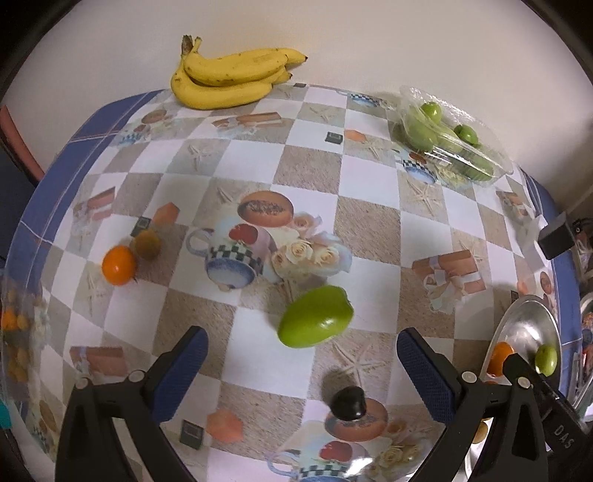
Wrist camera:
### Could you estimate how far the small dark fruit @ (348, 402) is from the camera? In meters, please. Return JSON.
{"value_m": 0.135}

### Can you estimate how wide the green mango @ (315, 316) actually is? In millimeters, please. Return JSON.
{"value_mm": 35}

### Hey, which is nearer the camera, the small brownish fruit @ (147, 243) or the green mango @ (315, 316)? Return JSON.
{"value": "green mango"}

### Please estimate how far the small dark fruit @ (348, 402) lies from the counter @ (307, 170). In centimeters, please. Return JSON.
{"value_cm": 21.8}

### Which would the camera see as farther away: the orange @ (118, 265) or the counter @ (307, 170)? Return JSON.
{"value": "counter"}

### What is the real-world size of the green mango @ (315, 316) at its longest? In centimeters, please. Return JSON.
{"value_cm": 5.4}

